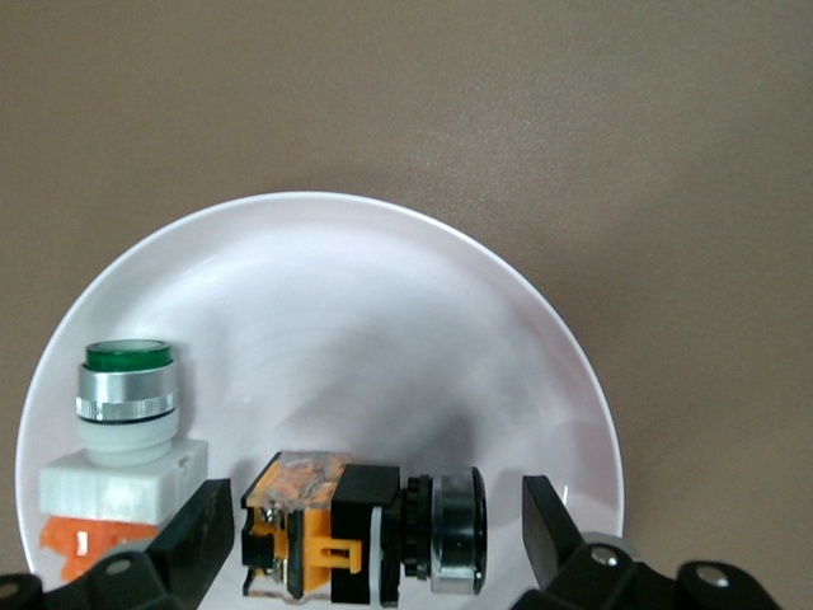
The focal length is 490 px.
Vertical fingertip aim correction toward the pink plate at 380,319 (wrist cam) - up
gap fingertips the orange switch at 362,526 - 3 cm
